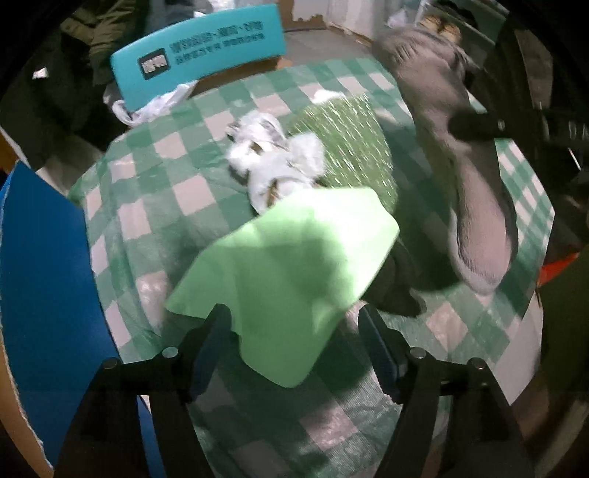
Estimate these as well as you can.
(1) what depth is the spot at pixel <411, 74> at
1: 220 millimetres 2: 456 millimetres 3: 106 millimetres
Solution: 3
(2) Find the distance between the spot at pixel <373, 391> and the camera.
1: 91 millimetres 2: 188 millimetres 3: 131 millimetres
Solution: 3
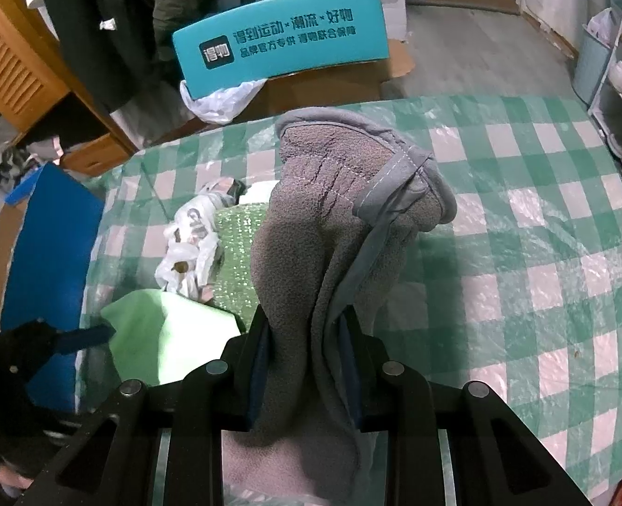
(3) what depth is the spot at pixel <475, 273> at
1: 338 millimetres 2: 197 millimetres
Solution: 2
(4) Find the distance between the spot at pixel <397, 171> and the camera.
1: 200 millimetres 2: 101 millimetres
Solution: 2
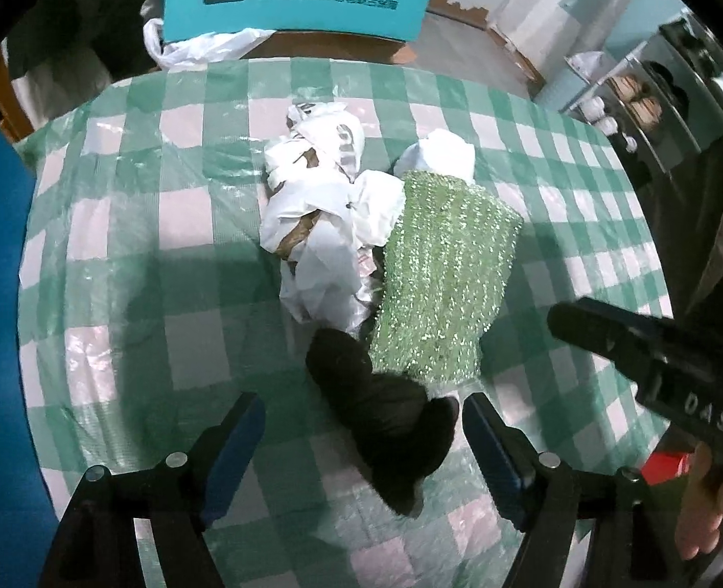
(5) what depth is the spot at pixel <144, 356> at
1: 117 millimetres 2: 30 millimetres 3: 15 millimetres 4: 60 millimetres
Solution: 1
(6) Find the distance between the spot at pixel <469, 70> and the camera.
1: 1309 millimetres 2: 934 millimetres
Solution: 2
